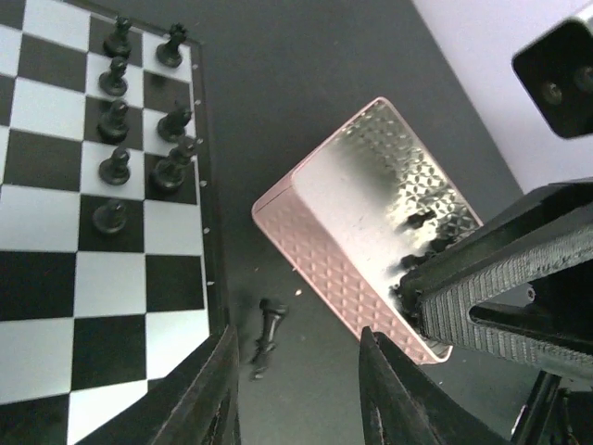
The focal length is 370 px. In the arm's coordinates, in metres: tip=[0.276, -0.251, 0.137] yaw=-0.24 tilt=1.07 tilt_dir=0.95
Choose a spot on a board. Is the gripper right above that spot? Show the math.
Board: at (102, 312)
Where the gripper would land: (169, 383)
Offset right in the image ~ -0.039 m
Offset up in the image ~ 0.028 m
Image right, in the arm's axes = (cos(yaw), sin(yaw)) = (cos(-0.24), sin(-0.24)) = (0.971, -0.238)
Image up, in the arm's axes = (-sin(yaw), cos(yaw)) = (0.238, 0.971)
Move = offset right * image right + offset up * image up = -0.039 * (0.971, -0.238) + 0.028 * (0.238, 0.971) = (-0.031, 0.036) m
Goal = tip + move = (0.276, -0.251) + (-0.031, 0.036) = (0.245, -0.215) m
Distance to move = sqrt((-0.031)**2 + 0.036**2) = 0.048 m
Lined up (within 0.02 m)? 0.048 >= 0.02, so no
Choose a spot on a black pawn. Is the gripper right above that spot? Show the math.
Black pawn: at (170, 56)
Where the gripper would land: (169, 383)
Offset right in the image ~ -0.042 m
Offset up in the image ~ 0.198 m
Image right, in the arm's axes = (cos(yaw), sin(yaw)) = (cos(-0.24), sin(-0.24)) = (0.971, -0.238)
Image up, in the arm's axes = (-sin(yaw), cos(yaw)) = (0.238, 0.971)
Move = offset right * image right + offset up * image up = -0.042 * (0.971, -0.238) + 0.198 * (0.238, 0.971) = (0.006, 0.202) m
Goal = tip + move = (0.276, -0.251) + (0.006, 0.202) = (0.282, -0.049) m
Distance to move = sqrt(0.006**2 + 0.202**2) = 0.202 m
Lined up (within 0.02 m)? 0.202 >= 0.02, so no
